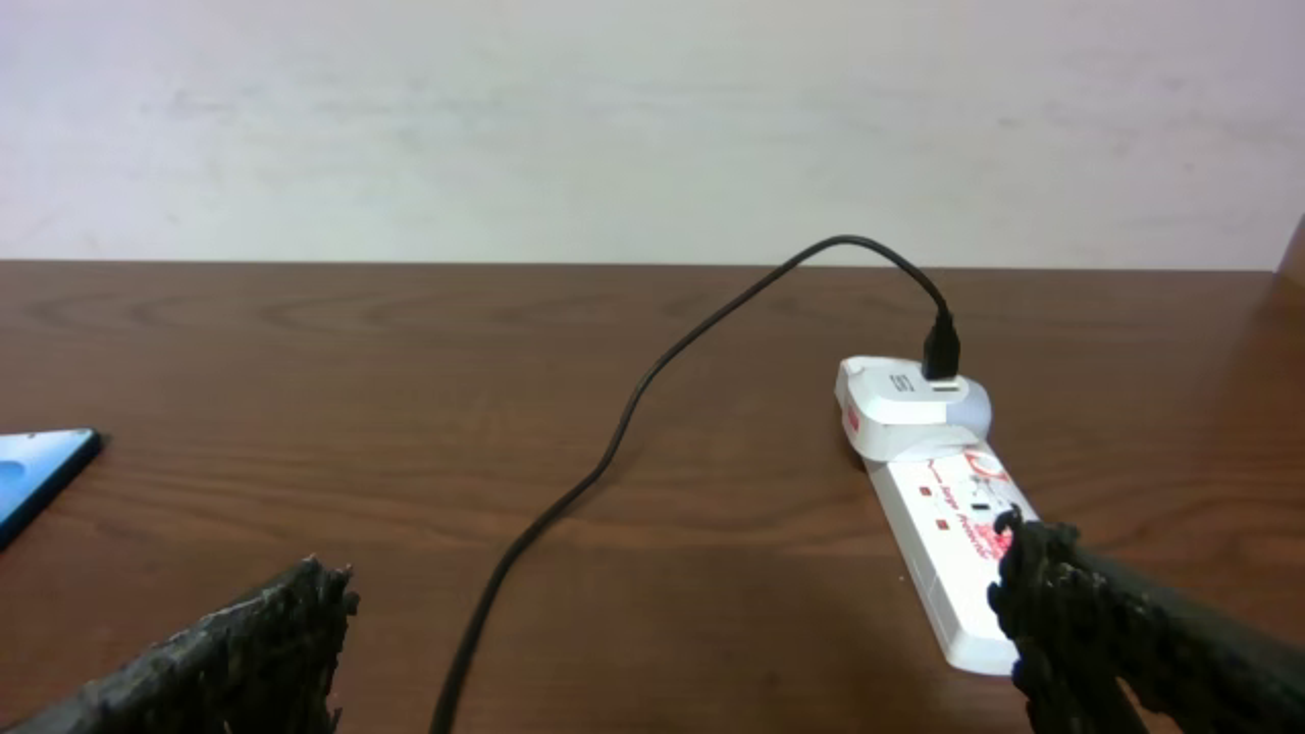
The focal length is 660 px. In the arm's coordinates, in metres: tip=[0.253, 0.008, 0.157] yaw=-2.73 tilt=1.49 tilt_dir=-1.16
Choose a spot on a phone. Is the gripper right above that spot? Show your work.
Phone: at (43, 457)
Spot straight below the gripper: below the picture
Gap right in the picture ≈ -0.338 m
Gap up in the picture ≈ 0.226 m
Picture right, in the arm's axes = (cos(yaw), sin(yaw)) = (cos(-2.73), sin(-2.73)) = (-0.916, -0.400)
Picture up, in the arm's axes = (-sin(yaw), cos(yaw)) = (0.400, -0.916)
Move = gap right × picture right + gap up × picture up = -0.338 × (-0.916, -0.400) + 0.226 × (0.400, -0.916) = (0.400, -0.072) m
Goal = tip + move = (0.253, 0.008) + (0.400, -0.072) = (0.653, -0.064) m
Length of the move = √(0.400² + (-0.072)²) = 0.406 m
Lined up (within 0.02 m)? 0.406 ≥ 0.02, so no
